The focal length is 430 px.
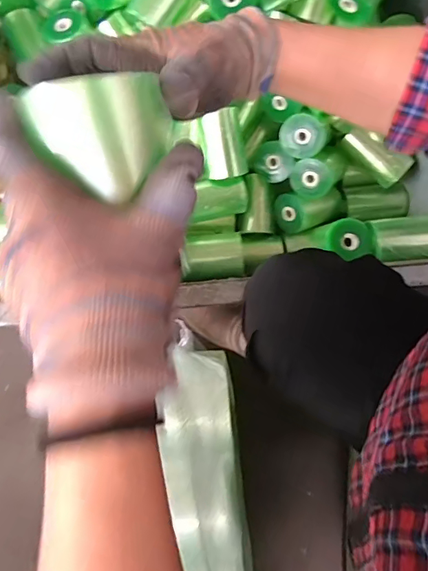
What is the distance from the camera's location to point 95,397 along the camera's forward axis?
0.525 feet

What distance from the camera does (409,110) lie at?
29.3 centimetres

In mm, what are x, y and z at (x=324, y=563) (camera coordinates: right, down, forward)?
(176, 429, 771)

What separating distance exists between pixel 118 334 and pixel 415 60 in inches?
10.76

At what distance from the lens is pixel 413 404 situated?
0.25 meters

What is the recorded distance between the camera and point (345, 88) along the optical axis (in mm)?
298

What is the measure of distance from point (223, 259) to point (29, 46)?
19.17 inches

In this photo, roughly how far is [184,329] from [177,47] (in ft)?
1.89

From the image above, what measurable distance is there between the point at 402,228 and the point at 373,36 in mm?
378

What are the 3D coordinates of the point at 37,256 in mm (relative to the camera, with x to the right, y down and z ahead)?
(-69, -13, 170)

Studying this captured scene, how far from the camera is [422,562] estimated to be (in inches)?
8.10

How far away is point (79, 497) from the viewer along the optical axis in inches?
6.04

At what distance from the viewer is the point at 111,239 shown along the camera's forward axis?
0.17 meters

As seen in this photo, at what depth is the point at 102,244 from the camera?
0.564 feet

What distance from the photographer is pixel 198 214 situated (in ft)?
2.25

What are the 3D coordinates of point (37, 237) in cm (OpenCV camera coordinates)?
(-7.0, -2.1, 17.0)
